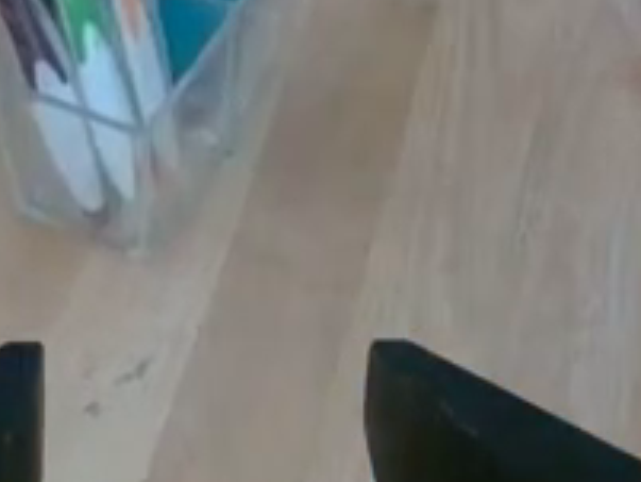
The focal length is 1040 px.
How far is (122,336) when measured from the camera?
13.52 inches

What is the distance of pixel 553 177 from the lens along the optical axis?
0.399 meters

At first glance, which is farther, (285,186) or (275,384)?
(285,186)

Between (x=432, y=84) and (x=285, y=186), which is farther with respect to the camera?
(x=432, y=84)

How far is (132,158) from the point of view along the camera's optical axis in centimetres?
31.8

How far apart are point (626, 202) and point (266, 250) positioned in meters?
0.131

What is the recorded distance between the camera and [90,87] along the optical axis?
0.301 meters

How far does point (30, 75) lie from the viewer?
29.9 centimetres

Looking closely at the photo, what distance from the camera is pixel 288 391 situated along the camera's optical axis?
1.125 feet

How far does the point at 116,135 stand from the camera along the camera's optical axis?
0.309 meters

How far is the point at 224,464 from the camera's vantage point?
32.7cm

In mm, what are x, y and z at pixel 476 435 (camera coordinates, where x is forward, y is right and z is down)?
(85, 12, 15)

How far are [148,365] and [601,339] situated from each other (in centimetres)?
15.0

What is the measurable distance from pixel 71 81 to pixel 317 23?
148mm

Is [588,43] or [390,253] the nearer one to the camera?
[390,253]

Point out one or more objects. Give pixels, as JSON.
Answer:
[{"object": "clear holder", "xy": [145, 138]}]

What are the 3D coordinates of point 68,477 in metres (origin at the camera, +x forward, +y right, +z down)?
(0.317, -0.079, 0.074)

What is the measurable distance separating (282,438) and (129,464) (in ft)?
0.161
